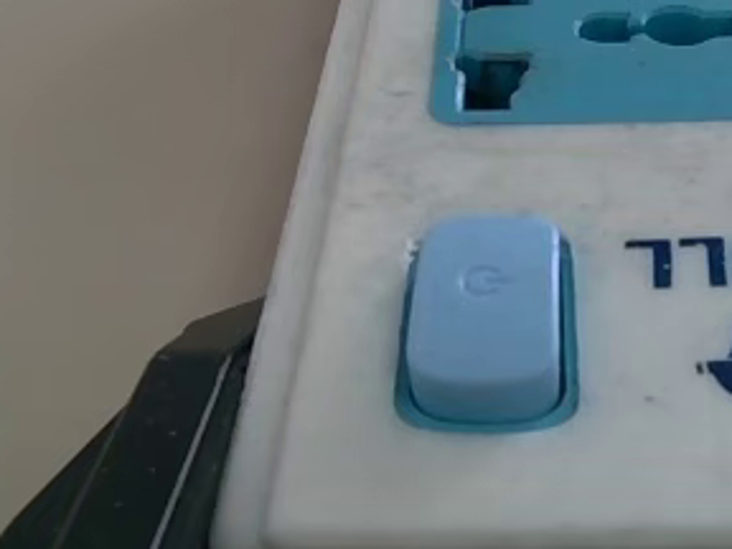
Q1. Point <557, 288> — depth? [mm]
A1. Depth: 72 mm.

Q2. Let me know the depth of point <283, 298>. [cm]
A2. About 8.0 cm from the camera.

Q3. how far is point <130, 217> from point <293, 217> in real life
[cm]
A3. Roughly 5.7 cm.

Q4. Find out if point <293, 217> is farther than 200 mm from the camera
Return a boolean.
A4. False

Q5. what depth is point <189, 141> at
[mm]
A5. Approximately 150 mm.

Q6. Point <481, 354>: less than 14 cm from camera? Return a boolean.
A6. True

